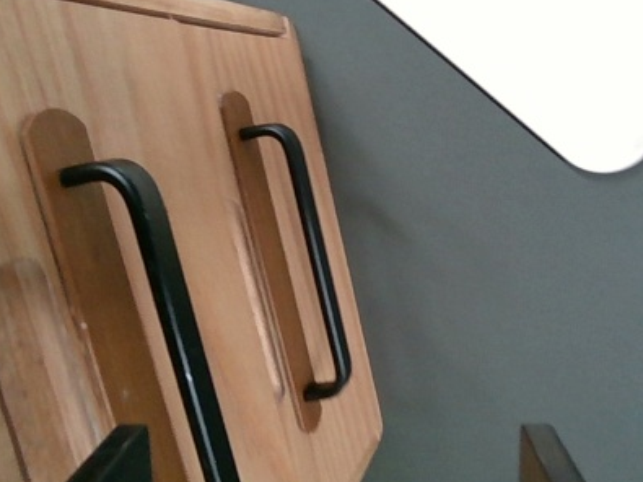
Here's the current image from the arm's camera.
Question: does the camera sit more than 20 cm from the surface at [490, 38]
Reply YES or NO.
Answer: YES

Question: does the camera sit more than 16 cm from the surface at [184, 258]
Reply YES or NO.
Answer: YES

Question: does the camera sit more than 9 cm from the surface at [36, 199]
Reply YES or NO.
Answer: YES

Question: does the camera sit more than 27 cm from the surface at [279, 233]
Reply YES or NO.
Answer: YES

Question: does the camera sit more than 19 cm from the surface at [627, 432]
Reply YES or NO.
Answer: YES

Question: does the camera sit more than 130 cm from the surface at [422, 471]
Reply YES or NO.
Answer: NO

